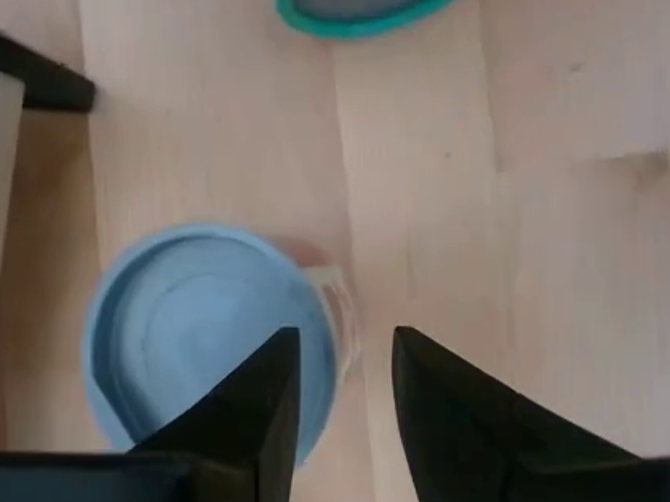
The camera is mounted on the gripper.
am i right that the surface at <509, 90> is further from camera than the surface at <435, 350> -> Yes
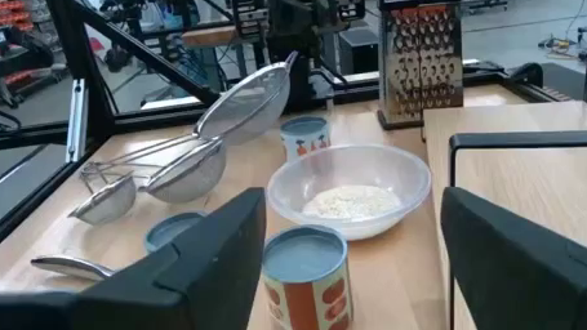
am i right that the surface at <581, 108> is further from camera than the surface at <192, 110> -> No
